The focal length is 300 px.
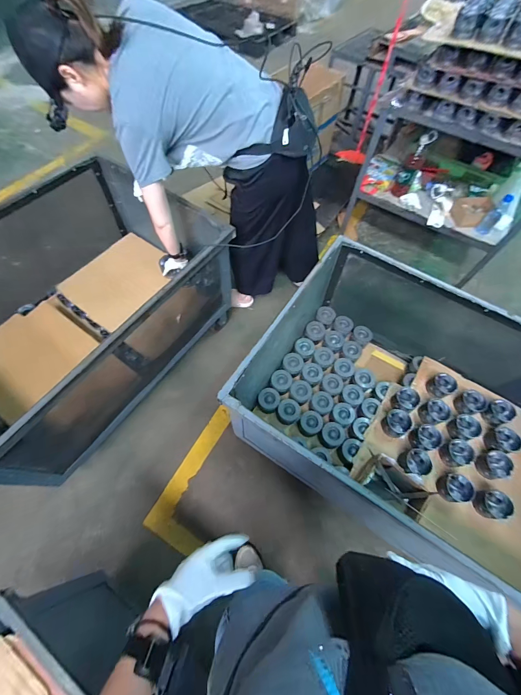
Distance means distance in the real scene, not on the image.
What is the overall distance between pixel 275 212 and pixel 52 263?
1226mm

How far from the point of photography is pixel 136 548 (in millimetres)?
1265

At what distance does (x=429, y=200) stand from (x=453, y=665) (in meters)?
1.918

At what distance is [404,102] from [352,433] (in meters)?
1.530

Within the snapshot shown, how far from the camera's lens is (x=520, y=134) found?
47.17 inches

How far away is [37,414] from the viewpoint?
82.9 cm

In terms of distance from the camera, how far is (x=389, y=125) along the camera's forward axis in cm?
192.6

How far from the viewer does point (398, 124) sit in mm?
1905

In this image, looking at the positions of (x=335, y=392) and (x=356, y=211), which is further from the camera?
(x=356, y=211)

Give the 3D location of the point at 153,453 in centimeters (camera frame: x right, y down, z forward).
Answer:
(-48.6, 48.1, 137.5)

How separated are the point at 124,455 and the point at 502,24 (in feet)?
7.286

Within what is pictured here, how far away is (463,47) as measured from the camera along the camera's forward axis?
113.2 centimetres

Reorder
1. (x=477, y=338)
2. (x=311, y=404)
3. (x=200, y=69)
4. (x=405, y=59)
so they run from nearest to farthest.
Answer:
(x=200, y=69)
(x=311, y=404)
(x=477, y=338)
(x=405, y=59)

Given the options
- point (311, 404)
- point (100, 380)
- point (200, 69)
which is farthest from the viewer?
point (311, 404)

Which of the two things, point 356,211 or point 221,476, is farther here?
point 356,211

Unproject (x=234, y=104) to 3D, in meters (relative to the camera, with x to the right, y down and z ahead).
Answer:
(-0.074, -0.677, 0.812)

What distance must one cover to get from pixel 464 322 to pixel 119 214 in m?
1.775

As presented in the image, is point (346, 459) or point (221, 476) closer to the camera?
point (346, 459)

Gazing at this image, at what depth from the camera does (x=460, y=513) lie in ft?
3.579

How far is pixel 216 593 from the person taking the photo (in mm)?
448

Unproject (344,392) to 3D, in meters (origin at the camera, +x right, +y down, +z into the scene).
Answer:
(0.345, 0.183, 1.244)

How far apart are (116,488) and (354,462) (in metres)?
0.991

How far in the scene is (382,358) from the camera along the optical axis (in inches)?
54.57
